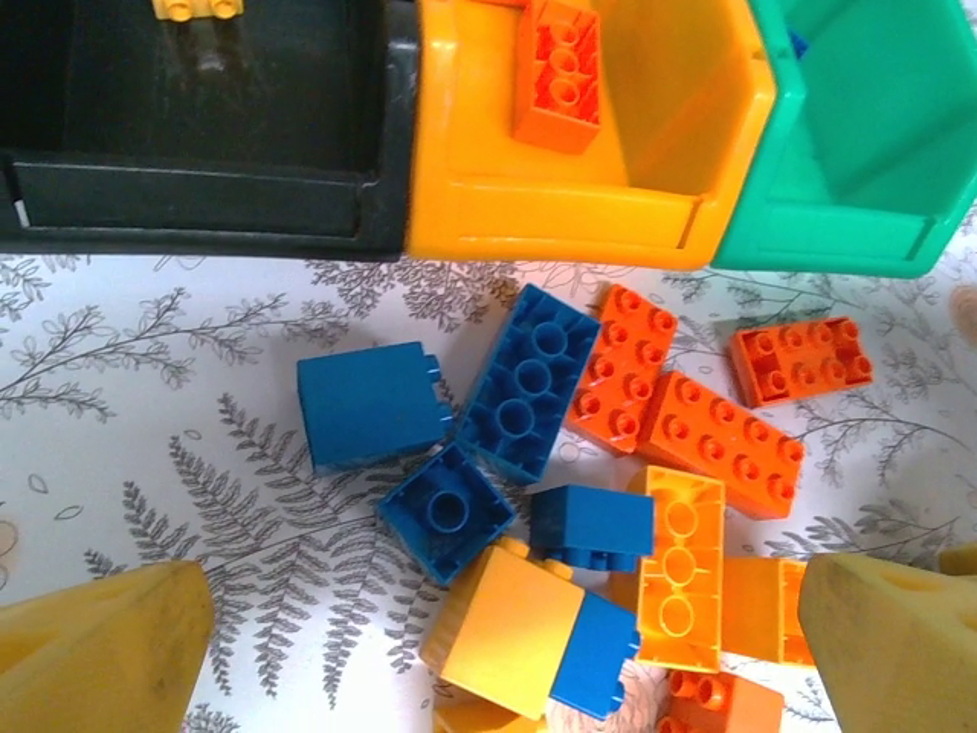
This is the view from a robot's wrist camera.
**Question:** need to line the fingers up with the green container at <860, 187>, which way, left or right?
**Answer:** right

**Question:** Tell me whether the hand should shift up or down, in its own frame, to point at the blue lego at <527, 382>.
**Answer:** down

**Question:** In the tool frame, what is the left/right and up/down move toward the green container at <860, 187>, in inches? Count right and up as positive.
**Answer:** [7.1, 1.0]

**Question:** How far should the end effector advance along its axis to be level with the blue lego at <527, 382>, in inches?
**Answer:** 4.6

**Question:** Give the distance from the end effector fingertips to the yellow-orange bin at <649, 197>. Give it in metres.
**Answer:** 0.163

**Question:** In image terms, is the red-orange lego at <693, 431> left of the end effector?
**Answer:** nope

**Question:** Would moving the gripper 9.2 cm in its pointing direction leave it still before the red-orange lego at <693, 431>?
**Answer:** yep

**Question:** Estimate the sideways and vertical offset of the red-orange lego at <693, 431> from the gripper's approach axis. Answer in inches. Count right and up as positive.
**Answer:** [2.9, -1.8]

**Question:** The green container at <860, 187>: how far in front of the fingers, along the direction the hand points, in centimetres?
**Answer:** 23.4

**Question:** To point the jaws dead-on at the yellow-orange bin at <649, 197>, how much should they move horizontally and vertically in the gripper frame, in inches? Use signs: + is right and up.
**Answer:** [2.1, 1.3]

